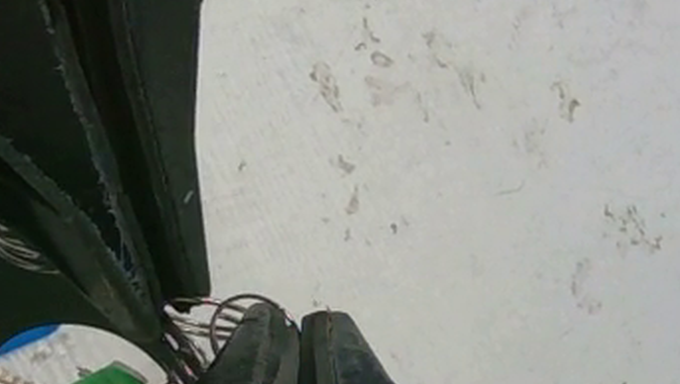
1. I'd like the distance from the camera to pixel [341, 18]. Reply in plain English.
Along the camera's viewing axis, pixel [341, 18] is 37.7 centimetres out.
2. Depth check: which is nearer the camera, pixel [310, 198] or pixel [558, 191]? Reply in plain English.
Looking at pixel [310, 198] and pixel [558, 191], what sits nearer the lens is pixel [310, 198].
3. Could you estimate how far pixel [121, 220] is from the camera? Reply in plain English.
The range from the camera to pixel [121, 220] is 12.8 centimetres.
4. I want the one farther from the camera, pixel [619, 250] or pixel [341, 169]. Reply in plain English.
Of pixel [619, 250] and pixel [341, 169], the more distant from the viewpoint is pixel [619, 250].
